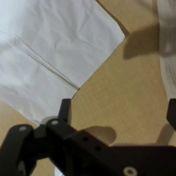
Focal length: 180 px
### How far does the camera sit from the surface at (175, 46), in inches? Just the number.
10.5

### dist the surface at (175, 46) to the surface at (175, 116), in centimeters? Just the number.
15.8

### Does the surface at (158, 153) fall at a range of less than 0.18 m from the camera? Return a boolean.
true

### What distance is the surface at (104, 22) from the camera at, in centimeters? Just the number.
25.7

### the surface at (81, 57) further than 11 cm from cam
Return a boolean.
true

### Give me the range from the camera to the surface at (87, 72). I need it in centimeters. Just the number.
27.7

